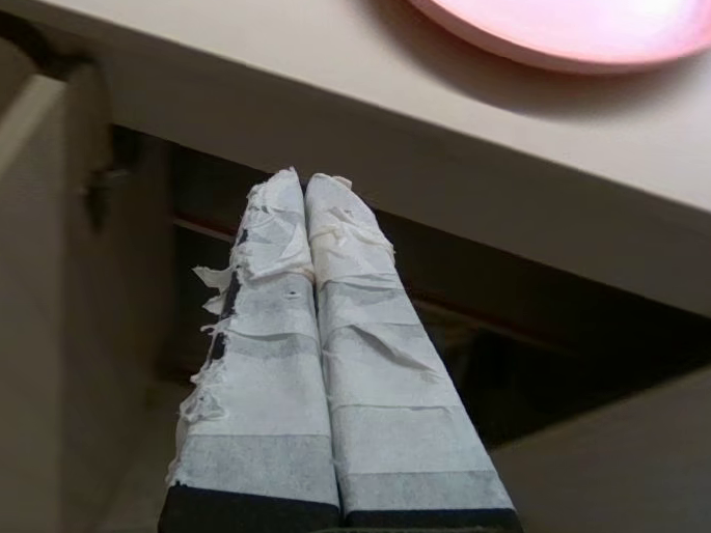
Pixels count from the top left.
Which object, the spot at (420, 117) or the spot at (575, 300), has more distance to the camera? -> spot at (575, 300)
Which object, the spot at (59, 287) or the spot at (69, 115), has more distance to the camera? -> spot at (59, 287)
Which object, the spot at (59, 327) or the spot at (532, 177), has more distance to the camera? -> spot at (59, 327)
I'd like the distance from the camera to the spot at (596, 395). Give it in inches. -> 22.4
